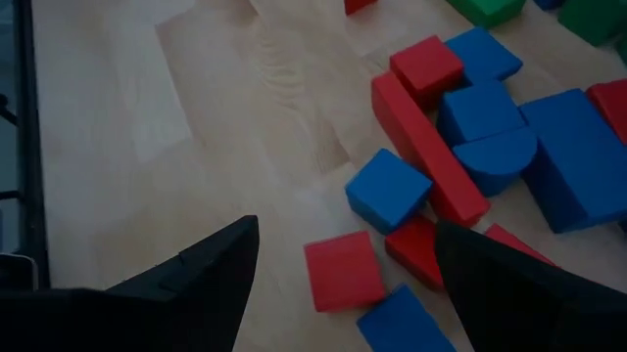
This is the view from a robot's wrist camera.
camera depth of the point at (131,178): 22.0 cm
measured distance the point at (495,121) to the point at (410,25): 11.2 cm
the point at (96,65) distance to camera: 28.1 cm
